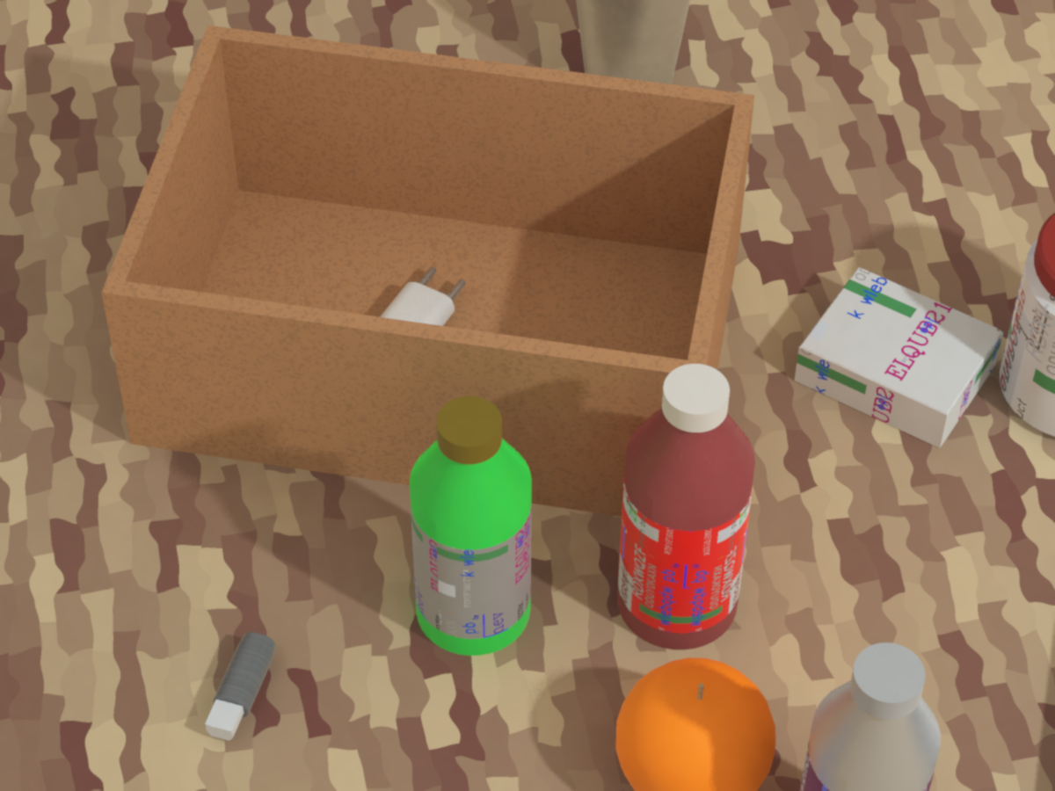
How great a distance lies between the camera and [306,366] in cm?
121.3

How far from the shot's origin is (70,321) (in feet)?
4.415

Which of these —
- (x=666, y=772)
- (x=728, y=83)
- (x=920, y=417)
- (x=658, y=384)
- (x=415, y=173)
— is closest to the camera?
(x=666, y=772)

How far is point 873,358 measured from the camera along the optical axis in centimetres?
129.2

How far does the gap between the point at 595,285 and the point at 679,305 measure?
49mm

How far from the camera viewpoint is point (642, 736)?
1.109m

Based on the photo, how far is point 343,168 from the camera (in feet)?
4.517

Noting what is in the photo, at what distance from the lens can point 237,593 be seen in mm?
1229

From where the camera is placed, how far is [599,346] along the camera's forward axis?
1331 millimetres

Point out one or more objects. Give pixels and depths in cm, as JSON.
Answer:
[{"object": "bottle", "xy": [875, 728], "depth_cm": 102.1}]

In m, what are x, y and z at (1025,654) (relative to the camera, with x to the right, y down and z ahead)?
(0.248, 0.129, 1.207)

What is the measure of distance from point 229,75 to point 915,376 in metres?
0.409

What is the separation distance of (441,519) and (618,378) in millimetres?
118

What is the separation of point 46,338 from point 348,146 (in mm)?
199

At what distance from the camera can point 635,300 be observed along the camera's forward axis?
1.354 m

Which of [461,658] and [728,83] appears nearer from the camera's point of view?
[461,658]

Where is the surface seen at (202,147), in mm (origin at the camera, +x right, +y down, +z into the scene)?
(-176, -134, 1313)

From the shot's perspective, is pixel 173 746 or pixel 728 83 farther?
pixel 728 83
